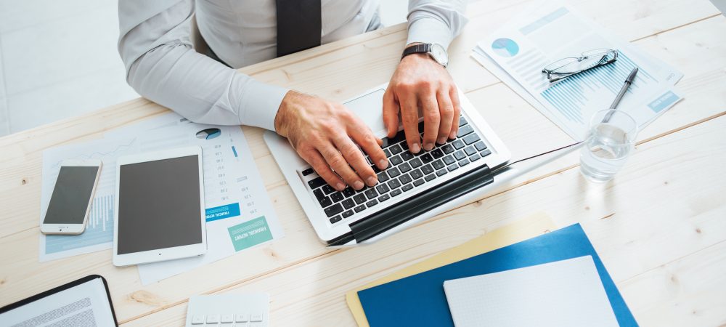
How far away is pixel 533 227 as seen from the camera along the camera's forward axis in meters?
0.79

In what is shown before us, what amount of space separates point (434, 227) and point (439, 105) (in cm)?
22

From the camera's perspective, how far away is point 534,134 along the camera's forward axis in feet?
2.92

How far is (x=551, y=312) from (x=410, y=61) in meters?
0.52

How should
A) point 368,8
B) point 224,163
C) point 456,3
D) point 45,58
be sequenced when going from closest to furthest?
point 224,163 → point 456,3 → point 368,8 → point 45,58

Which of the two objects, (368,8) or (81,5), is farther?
(81,5)

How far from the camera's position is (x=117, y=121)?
2.97 ft

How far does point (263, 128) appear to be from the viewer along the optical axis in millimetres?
906

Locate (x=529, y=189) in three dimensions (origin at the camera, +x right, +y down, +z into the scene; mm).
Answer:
(284, 44, 826)

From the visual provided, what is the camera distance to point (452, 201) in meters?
0.80

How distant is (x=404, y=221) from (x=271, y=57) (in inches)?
23.1

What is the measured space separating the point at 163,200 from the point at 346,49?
47cm

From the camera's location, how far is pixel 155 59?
902 millimetres

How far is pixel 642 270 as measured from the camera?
74cm

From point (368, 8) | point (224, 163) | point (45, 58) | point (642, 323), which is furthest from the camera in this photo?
point (45, 58)

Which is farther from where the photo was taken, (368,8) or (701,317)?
(368,8)

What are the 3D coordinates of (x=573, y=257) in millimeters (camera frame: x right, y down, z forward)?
(330, 147, 757)

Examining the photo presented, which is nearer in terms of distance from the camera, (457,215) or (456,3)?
(457,215)

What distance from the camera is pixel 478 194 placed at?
0.82 meters

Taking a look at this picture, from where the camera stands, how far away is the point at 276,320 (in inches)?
27.7

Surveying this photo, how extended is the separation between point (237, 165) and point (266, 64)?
0.25m

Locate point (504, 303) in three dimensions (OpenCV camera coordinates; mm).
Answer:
(209, 207, 717)

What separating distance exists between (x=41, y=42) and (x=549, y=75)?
2095mm
